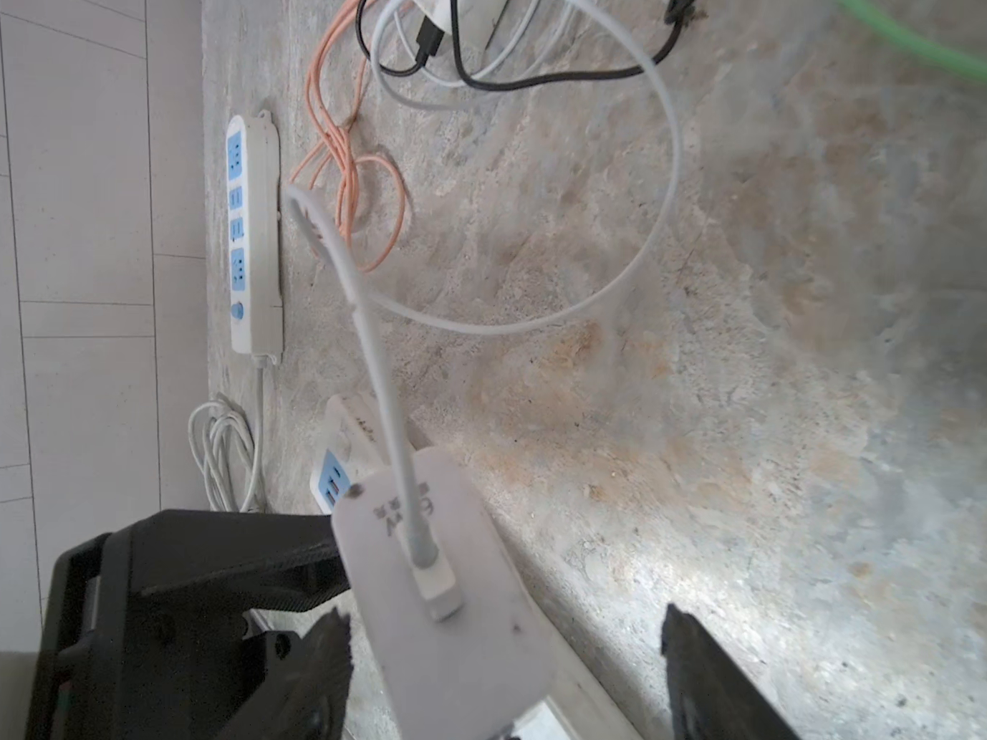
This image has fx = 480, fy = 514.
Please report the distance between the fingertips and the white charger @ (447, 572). about 19 mm
